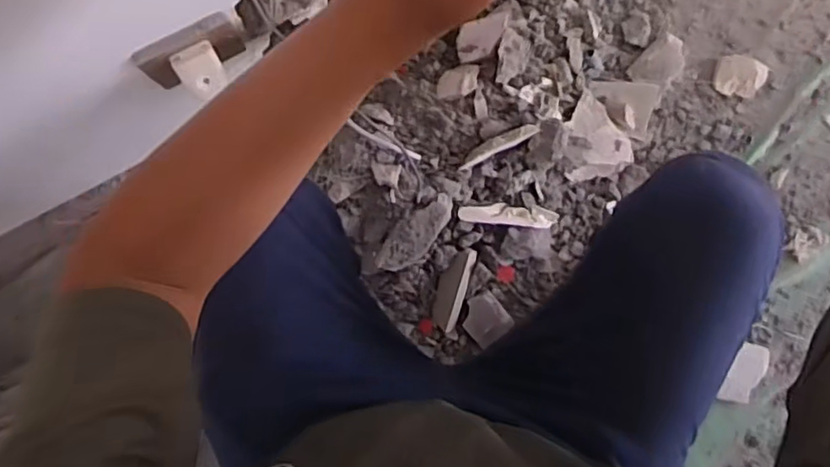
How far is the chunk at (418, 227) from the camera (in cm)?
86.6
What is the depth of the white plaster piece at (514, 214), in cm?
89.9
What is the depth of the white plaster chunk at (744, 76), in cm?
96.8
